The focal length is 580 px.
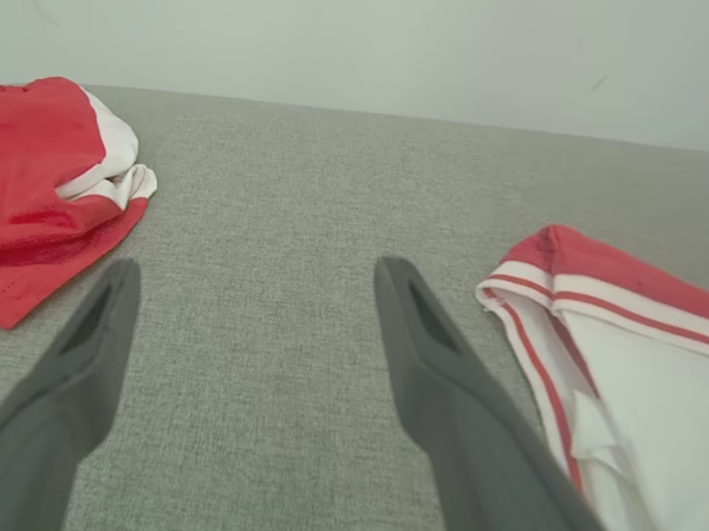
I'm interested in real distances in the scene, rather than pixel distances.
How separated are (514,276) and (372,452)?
108 mm

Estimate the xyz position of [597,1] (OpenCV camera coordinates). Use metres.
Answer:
(0.227, -0.250, 0.580)

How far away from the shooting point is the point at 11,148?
0.981 feet

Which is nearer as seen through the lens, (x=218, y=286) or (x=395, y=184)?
(x=218, y=286)

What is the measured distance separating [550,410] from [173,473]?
0.14 meters

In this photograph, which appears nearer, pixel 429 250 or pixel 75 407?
pixel 75 407

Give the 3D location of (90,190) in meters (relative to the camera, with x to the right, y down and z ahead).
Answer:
(-0.128, -0.037, 0.263)

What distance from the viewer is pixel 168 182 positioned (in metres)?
0.31

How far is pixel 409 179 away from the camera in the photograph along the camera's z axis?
34.7cm

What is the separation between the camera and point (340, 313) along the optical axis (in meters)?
0.24

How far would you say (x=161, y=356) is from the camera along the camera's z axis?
0.697 ft

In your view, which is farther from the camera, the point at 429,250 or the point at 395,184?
the point at 395,184

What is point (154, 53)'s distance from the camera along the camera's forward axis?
58.0 cm

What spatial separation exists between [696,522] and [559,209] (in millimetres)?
184

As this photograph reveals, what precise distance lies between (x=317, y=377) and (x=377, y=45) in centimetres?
45.9

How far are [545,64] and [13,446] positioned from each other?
63.4 cm

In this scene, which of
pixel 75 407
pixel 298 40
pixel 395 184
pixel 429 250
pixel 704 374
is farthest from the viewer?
pixel 298 40

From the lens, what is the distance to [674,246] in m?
0.33

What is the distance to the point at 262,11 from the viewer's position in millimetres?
566

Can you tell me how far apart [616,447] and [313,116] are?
297 millimetres

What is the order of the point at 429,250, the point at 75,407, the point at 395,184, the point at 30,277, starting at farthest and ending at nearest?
the point at 395,184 > the point at 429,250 > the point at 30,277 > the point at 75,407

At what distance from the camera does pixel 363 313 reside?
0.25 metres

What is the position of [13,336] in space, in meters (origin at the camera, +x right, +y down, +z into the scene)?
(-0.134, 0.029, 0.207)
